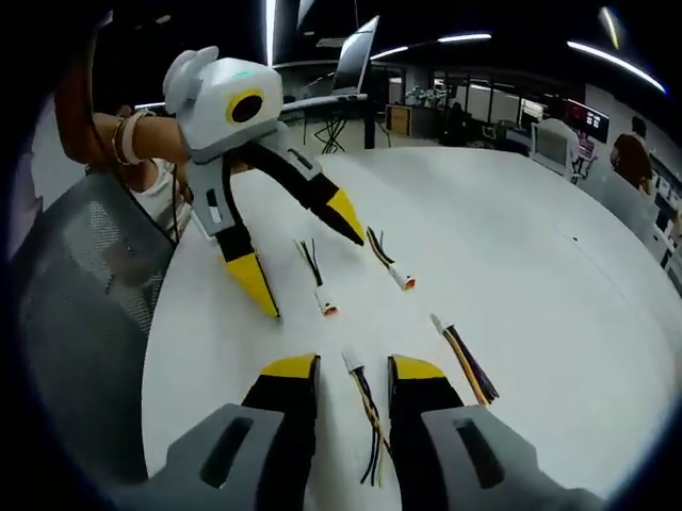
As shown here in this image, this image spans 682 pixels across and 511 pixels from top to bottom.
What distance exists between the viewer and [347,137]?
126.07 inches

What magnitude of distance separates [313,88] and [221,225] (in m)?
5.495

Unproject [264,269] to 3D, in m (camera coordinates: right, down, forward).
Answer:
(-0.083, 0.012, 0.211)

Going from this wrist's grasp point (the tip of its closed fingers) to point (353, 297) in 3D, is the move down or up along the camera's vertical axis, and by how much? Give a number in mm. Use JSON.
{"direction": "up", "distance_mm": 22}

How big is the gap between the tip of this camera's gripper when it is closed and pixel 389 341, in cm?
2.8

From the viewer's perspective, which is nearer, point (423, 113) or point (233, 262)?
point (233, 262)

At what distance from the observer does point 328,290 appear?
0.189 meters

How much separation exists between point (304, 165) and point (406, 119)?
4.651m

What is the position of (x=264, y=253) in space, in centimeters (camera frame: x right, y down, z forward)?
(-9.0, -0.4, 23.0)

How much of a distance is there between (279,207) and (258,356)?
227mm

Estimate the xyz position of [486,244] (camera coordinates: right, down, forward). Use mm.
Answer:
(162, -15, 229)

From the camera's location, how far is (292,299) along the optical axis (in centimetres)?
18.2

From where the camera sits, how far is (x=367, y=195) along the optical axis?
0.329 meters

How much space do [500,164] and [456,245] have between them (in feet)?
1.709

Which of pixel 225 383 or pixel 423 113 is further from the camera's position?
pixel 423 113

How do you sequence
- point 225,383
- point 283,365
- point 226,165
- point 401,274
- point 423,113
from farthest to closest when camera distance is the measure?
point 423,113 → point 401,274 → point 226,165 → point 225,383 → point 283,365

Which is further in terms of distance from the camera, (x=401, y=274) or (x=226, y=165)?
(x=401, y=274)

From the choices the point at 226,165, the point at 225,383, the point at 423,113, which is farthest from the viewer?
the point at 423,113

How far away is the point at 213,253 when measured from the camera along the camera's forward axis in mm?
235

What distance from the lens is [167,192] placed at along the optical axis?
463mm

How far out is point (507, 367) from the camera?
0.119 metres

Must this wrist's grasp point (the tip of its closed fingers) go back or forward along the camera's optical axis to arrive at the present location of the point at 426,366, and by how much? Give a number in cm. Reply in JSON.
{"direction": "back", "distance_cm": 3.4}

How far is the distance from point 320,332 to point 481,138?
5151mm

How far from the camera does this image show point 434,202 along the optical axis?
30.7cm

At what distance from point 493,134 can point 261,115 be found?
5134 millimetres

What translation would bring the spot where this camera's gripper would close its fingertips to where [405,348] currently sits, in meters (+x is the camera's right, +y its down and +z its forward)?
(0.028, 0.008, 0.016)

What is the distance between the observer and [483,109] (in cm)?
345.0
